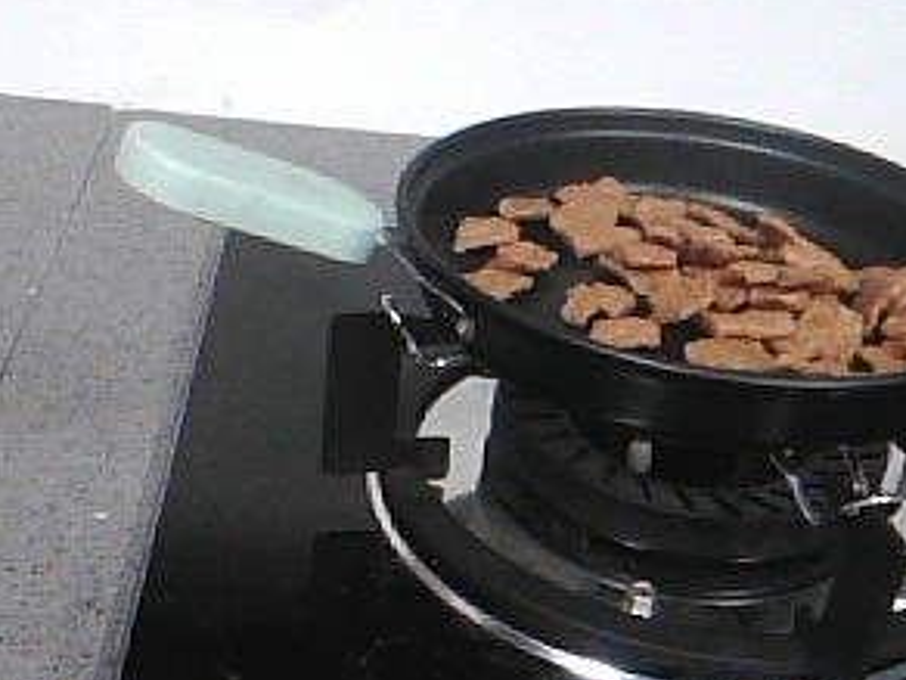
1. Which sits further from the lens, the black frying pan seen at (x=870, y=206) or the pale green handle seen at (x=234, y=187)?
the black frying pan
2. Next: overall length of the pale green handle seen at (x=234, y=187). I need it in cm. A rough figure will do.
about 6 cm
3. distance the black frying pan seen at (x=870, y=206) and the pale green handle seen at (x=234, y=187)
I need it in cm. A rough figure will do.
about 21 cm
